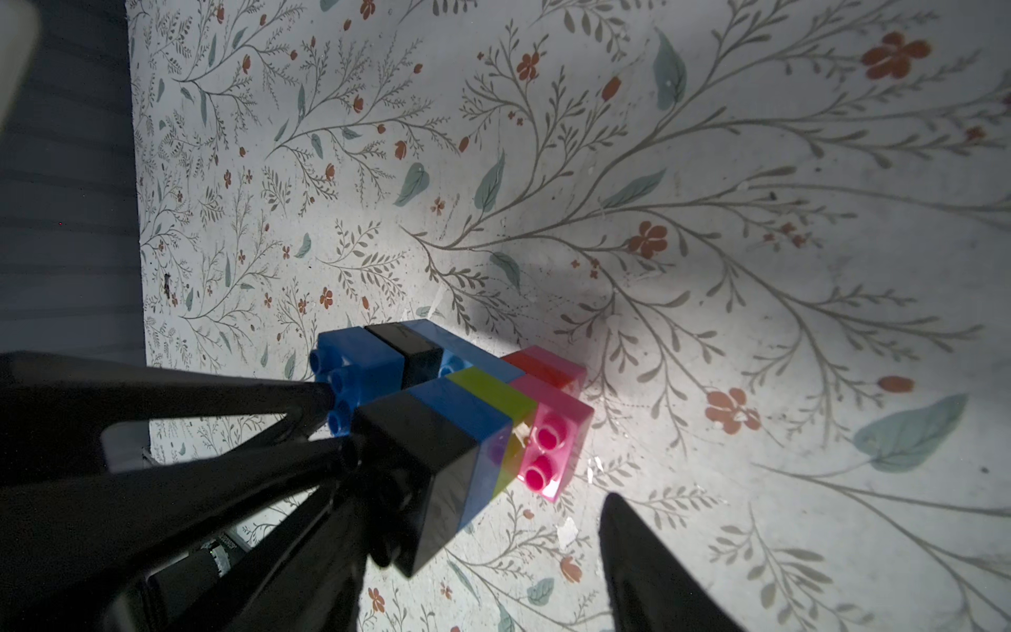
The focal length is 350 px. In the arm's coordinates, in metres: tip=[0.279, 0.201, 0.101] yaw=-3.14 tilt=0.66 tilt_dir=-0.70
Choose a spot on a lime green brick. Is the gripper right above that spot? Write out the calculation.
Lime green brick: pixel (493, 391)
Where the gripper would land: (546, 455)
Error right in the image: about -0.017 m
Error up in the image: about 0.022 m
Image right, in the arm's axes = (cos(yaw), sin(yaw)) = (cos(-3.14), sin(-3.14)) = (-1.000, -0.002)
Image up, in the arm's axes = (-sin(yaw), cos(yaw)) = (0.002, -1.000)
Move = error right * image right + error up * image up = -0.017 * (-1.000, -0.002) + 0.022 * (0.002, -1.000) = (0.017, -0.022) m
New position = tip + move = (0.279, 0.201) + (0.017, -0.022) = (0.296, 0.179) m
Length of the move = sqrt(0.017^2 + (-0.022)^2) = 0.028 m
Lined up (within 0.02 m)? 0.028 >= 0.02, so no
